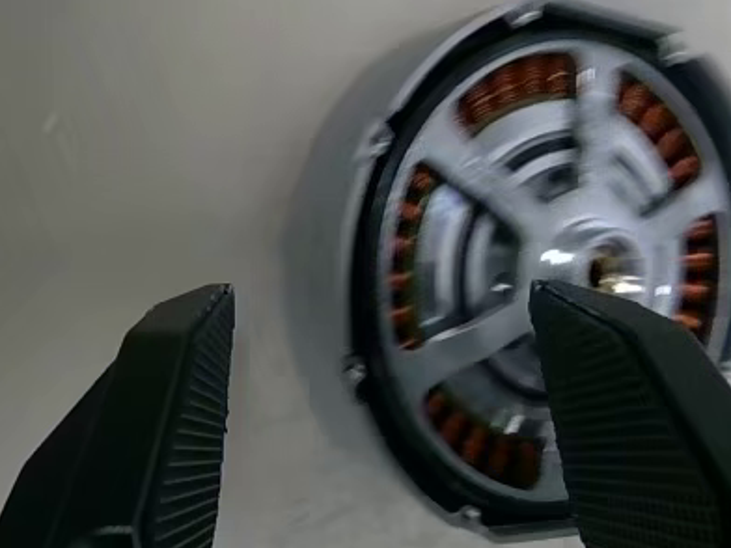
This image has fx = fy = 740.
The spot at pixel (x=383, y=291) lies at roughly 5.1 inches from the camera.
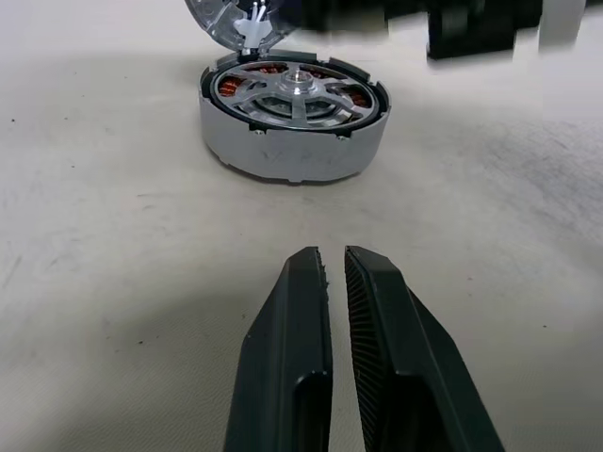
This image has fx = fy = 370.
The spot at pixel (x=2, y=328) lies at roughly 4.2 inches from the camera.
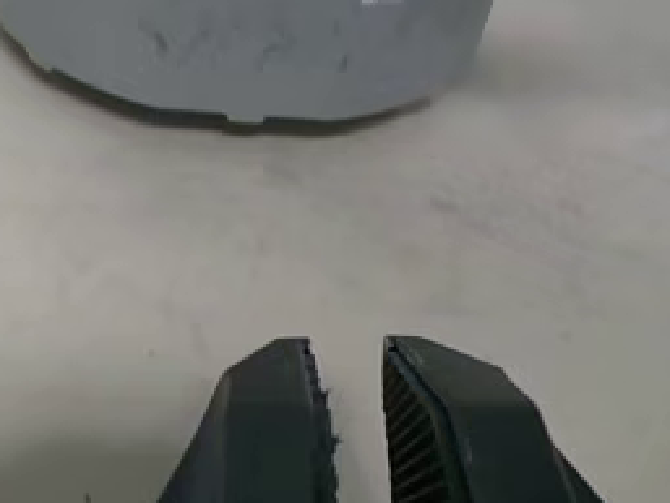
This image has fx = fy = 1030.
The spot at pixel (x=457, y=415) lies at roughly 3.0 inches from the camera.
